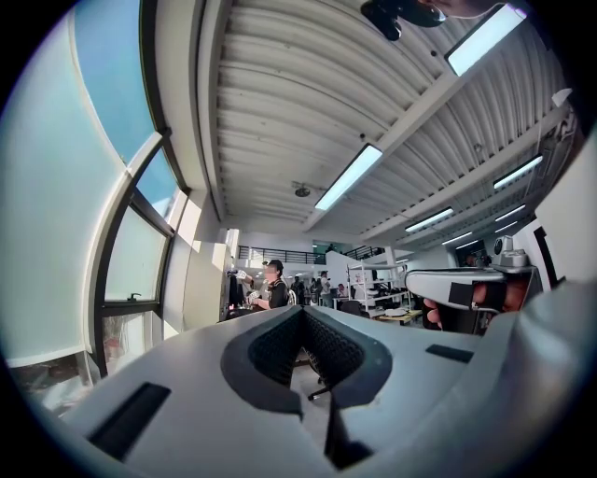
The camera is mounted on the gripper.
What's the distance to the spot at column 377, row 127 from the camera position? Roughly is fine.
4 feet.

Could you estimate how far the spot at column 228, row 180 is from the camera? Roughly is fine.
6 feet.

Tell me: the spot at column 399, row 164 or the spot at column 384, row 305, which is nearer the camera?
The spot at column 399, row 164.

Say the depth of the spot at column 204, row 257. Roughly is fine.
5 feet.

